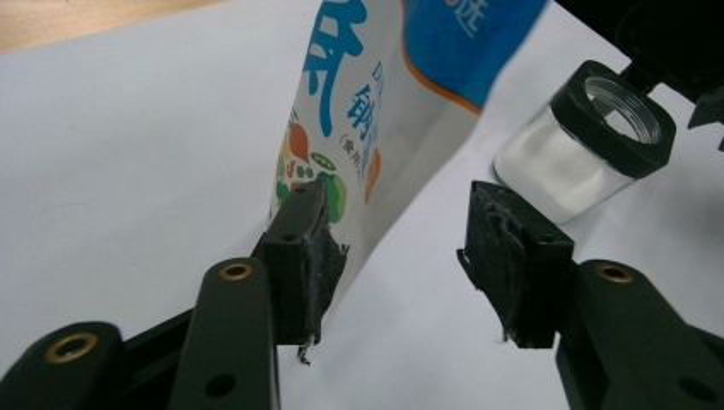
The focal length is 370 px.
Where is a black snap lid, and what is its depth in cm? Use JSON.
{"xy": [634, 154], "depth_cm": 20.9}
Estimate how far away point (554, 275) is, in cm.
7.7
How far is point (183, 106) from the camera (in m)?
0.227
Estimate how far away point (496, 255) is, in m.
0.093
